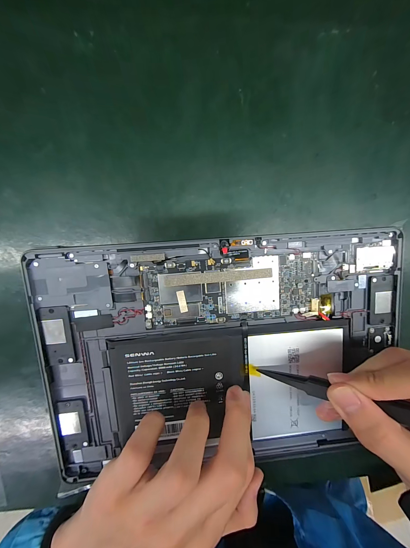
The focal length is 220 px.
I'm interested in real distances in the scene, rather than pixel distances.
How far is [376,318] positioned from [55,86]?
0.27 meters

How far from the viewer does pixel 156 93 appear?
0.527 ft

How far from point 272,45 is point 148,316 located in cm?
20.0

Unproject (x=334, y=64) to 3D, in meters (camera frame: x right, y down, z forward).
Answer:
(0.090, -0.144, 0.163)

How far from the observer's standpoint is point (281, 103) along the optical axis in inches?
6.44

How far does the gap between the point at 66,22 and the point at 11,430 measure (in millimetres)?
285

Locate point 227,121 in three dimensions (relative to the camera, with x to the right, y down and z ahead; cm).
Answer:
(1.6, -10.4, 16.4)

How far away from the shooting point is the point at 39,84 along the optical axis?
15.5 cm

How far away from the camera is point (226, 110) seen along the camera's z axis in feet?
0.54

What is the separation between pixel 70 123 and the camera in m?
0.16

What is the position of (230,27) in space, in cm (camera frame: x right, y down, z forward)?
(1.7, -15.9, 15.8)

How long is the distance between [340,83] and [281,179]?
0.252ft

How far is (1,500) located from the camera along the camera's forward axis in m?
0.17

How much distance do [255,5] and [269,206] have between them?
0.407 feet

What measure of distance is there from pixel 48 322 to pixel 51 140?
0.396ft

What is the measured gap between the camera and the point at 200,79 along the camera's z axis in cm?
16.1

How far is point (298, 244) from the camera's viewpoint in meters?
0.16

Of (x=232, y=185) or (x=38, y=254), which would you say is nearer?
(x=38, y=254)

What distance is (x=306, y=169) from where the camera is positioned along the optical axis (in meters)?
0.17

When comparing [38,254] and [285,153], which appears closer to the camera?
[38,254]
